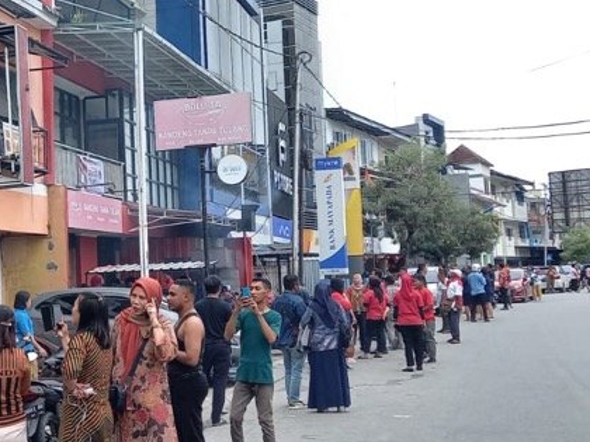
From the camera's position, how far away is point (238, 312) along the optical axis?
9.26m

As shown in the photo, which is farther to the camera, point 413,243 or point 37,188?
point 413,243

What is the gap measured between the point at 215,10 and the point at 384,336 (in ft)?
48.2

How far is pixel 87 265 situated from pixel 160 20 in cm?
897

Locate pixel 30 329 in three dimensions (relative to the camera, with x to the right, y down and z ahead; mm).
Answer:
(-3227, 1316, 11208)

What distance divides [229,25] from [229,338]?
2270cm

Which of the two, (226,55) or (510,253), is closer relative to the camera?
(226,55)

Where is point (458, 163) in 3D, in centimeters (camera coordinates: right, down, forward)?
(1260, -444, 6990)

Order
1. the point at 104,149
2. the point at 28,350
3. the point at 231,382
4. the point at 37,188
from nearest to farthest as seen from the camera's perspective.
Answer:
the point at 28,350 → the point at 231,382 → the point at 37,188 → the point at 104,149

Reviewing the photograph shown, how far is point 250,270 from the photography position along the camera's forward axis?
78.4ft

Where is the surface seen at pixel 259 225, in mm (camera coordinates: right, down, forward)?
(-1215, 141, 30996)

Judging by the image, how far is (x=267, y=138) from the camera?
34.0m

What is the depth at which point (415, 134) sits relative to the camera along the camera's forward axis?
193ft

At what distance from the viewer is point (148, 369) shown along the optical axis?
5.88 meters

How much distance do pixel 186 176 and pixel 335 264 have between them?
9.20 m

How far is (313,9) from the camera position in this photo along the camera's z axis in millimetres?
40493

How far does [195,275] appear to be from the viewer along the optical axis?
74.3 ft

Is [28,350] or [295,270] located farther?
[295,270]

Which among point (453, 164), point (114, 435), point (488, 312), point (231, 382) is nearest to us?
point (114, 435)

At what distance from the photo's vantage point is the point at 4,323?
577 centimetres

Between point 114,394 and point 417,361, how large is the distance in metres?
10.5

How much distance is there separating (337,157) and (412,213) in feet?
61.8

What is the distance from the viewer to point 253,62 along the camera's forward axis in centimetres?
3320
